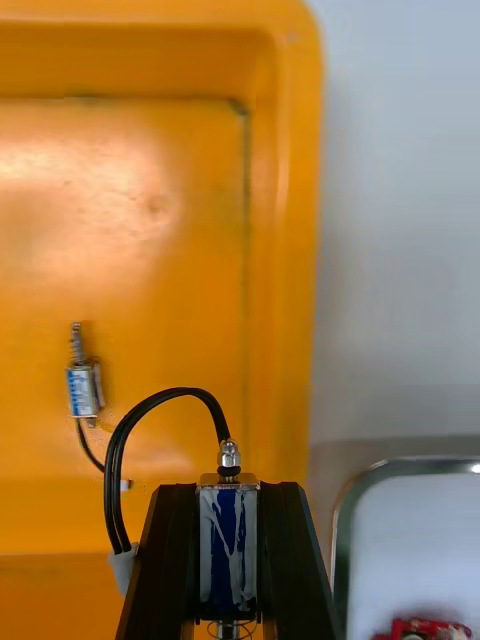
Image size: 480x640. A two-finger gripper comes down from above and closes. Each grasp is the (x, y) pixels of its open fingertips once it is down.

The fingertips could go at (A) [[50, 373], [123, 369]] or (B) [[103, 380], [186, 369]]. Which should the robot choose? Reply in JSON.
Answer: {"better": "A", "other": "finger_hits_object"}

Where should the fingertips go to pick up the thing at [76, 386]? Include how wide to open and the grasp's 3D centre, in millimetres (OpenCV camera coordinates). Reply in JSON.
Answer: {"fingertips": [[53, 367], [118, 363]], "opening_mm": 37, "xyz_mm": [-81, 31, 222]}

